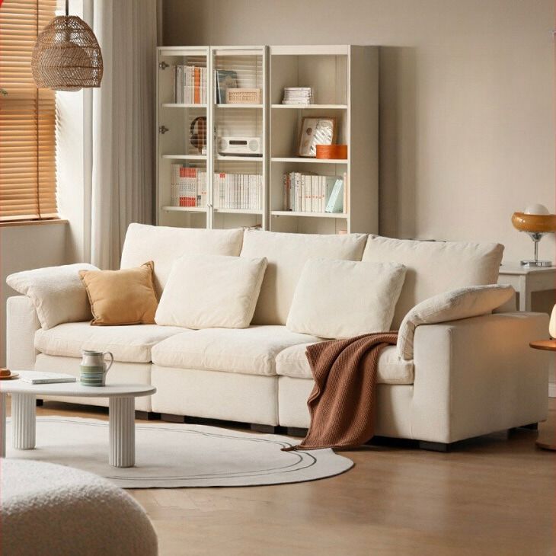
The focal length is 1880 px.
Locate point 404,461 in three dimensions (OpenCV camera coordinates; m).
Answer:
(0.53, 0.78, 7.97)

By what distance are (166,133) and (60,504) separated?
27.9 feet

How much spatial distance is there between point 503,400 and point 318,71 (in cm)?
368

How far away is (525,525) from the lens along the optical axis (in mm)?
6438

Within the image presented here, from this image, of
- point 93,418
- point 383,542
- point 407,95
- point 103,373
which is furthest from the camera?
point 407,95

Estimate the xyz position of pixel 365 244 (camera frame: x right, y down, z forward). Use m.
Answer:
(0.45, -0.17, 9.66)

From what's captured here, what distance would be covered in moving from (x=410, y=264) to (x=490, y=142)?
6.22 ft

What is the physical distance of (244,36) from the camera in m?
12.3

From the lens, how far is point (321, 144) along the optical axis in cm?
1152

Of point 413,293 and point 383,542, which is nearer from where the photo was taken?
point 383,542

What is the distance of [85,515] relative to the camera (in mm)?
4125

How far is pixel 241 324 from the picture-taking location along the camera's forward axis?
31.7ft

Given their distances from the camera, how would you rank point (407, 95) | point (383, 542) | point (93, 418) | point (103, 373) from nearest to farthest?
point (383, 542) → point (103, 373) → point (93, 418) → point (407, 95)

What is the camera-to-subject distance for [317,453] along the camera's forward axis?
8143 mm

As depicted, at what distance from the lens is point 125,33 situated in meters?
12.1

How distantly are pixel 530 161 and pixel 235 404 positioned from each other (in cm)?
263

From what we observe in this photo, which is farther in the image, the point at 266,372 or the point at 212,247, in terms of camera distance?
the point at 212,247

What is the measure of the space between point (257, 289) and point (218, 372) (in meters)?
0.87

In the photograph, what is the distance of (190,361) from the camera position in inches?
360

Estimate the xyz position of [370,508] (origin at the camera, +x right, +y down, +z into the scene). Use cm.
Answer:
(33, 83, 678)

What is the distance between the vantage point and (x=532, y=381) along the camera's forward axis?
8958 mm

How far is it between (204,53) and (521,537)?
21.0 feet

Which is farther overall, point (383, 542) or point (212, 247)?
point (212, 247)
